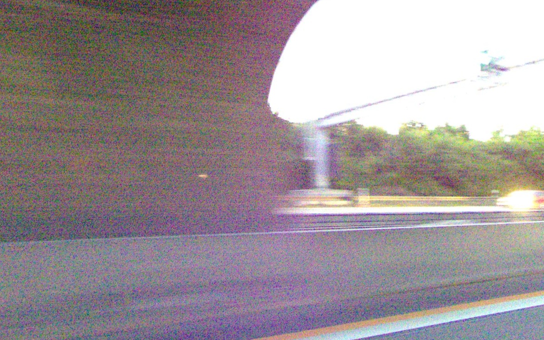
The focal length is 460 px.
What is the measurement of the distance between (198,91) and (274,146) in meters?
1.65

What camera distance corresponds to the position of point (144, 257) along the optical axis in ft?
15.6

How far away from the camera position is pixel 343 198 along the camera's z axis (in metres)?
32.8

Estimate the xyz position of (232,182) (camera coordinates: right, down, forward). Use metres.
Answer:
(-0.66, 0.21, 8.06)

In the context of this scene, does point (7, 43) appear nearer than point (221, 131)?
Yes

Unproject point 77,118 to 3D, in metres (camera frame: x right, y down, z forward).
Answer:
(-2.88, -0.74, 7.17)

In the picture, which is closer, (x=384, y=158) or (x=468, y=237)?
(x=468, y=237)

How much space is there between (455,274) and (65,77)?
20.7ft

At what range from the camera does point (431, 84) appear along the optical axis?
24.4 meters

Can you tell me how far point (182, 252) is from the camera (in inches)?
194

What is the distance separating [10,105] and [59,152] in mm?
857

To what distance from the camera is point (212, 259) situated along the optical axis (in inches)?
198

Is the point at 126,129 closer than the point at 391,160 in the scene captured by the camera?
Yes

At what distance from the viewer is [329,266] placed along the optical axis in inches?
223

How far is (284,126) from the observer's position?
338 inches

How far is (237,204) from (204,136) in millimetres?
1246

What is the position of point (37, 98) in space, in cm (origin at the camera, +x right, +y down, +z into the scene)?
(-332, -97, 694)

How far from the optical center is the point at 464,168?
4287 centimetres

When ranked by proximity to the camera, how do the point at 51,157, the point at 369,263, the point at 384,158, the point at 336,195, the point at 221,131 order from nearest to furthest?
the point at 369,263, the point at 51,157, the point at 221,131, the point at 336,195, the point at 384,158

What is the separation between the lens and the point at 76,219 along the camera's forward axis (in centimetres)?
698

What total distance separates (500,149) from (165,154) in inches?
1866

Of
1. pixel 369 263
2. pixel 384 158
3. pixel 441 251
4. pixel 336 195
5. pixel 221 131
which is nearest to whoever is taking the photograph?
pixel 369 263

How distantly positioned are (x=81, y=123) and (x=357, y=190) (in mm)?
32818
